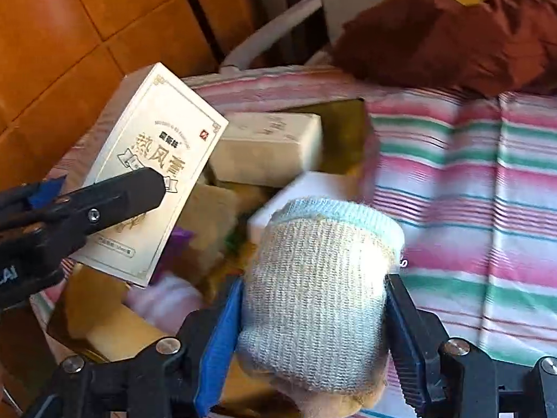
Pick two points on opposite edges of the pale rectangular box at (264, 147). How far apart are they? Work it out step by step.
True size ≈ 6.9 cm
Edges: (263, 186), (266, 113)
Size in pixels = √((266 − 263)² + (186 − 113)²) = 73 px
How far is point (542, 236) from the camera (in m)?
0.208
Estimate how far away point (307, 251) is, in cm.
11.0
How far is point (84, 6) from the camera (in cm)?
74.0
